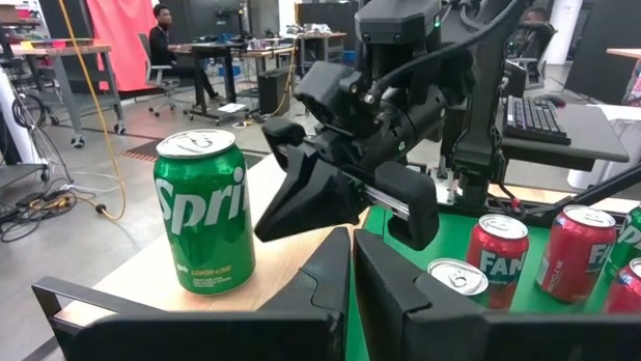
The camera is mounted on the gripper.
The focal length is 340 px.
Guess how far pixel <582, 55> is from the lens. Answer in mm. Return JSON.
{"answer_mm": 4305}
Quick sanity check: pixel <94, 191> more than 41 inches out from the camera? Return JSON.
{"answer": true}
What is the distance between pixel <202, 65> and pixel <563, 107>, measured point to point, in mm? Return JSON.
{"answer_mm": 3814}
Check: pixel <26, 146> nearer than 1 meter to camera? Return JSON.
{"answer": false}
